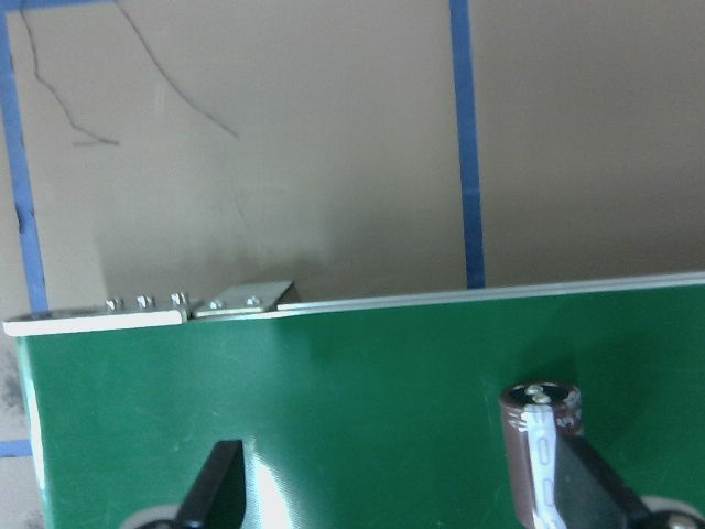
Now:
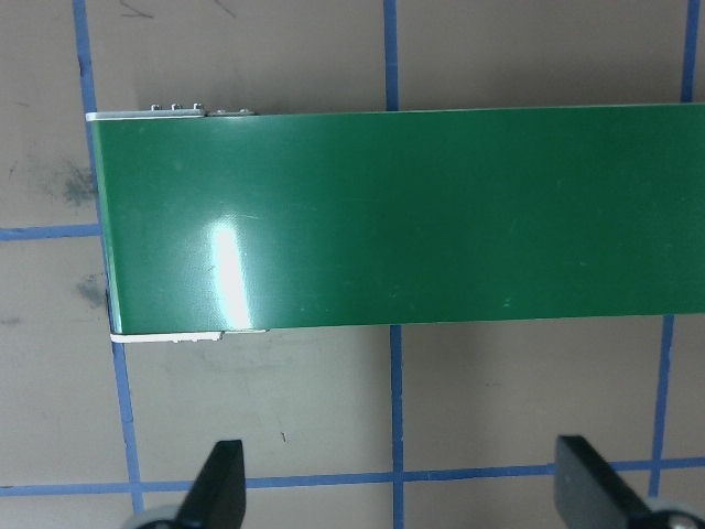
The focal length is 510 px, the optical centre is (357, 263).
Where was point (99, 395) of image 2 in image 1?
out of view
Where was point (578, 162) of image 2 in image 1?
out of view
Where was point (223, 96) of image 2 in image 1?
[223, 251]
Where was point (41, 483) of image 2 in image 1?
out of view
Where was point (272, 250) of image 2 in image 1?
out of view
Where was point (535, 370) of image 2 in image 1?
out of view
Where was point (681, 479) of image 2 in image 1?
out of view
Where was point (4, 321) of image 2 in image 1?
out of view
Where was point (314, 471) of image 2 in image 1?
out of view
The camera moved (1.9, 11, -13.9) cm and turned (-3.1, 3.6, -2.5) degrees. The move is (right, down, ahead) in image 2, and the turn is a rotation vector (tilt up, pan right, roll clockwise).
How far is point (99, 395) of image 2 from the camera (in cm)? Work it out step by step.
In image 1: out of view, so can't triangulate
Estimated depth: about 45.1 cm
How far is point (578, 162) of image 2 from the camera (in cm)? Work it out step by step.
In image 1: out of view, so can't triangulate
Estimated depth: about 36.1 cm
